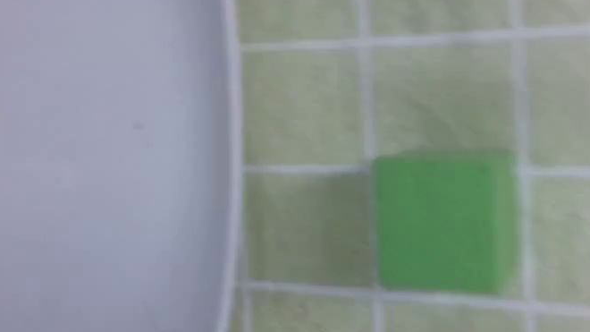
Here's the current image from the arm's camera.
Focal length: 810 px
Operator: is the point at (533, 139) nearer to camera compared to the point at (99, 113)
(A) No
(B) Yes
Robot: (B)
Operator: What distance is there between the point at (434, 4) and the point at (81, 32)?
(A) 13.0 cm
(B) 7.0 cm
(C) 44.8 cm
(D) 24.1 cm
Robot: (A)
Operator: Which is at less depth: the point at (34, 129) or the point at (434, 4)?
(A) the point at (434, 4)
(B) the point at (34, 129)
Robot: (A)
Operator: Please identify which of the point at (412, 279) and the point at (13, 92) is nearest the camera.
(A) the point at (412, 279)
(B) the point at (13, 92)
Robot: (A)
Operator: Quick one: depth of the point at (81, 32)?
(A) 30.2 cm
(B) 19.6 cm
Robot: (A)
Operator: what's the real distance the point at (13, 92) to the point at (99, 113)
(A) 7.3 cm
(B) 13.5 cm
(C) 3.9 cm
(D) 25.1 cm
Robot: (C)
